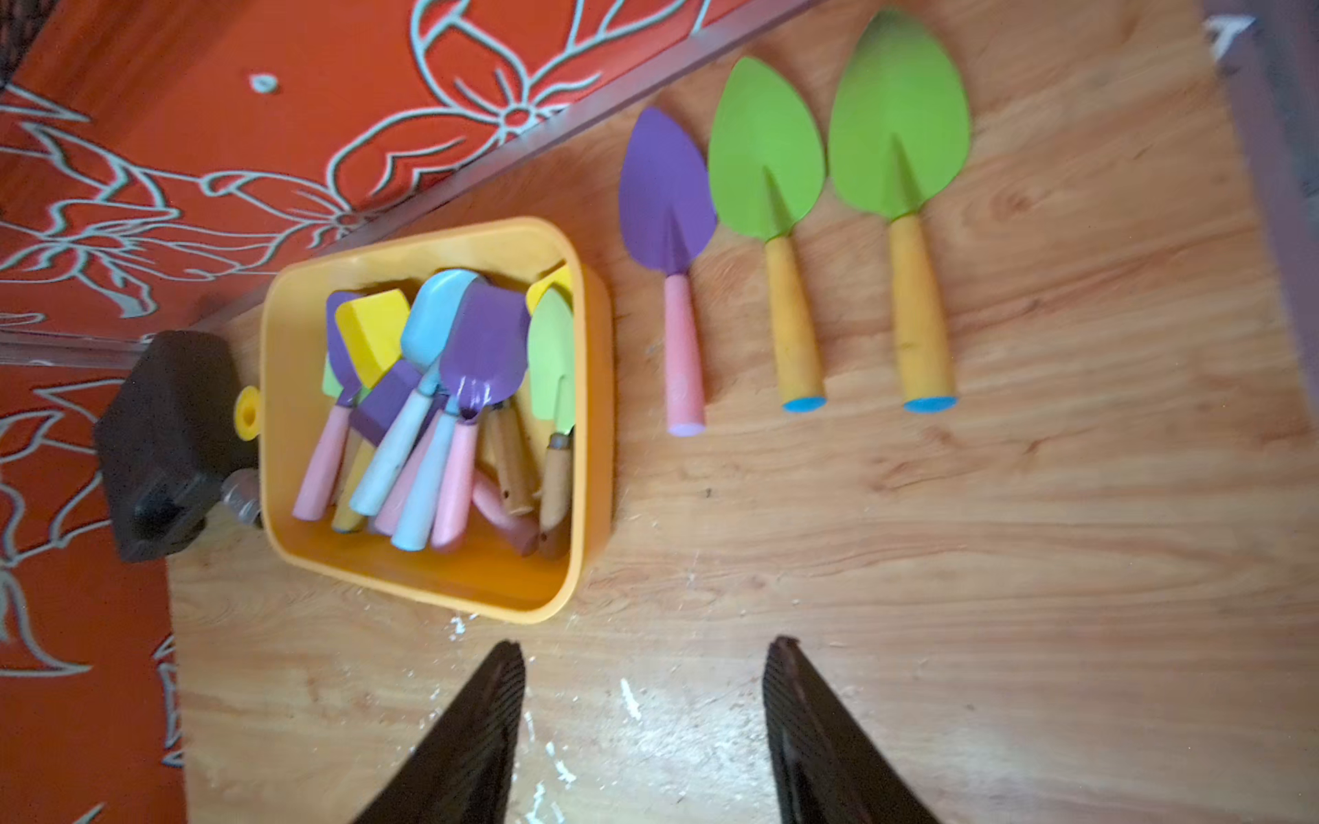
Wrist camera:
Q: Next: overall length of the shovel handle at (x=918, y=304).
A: 10.4 cm
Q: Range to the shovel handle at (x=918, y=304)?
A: 24.5 cm
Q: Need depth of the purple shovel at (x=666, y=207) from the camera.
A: 33.0 cm
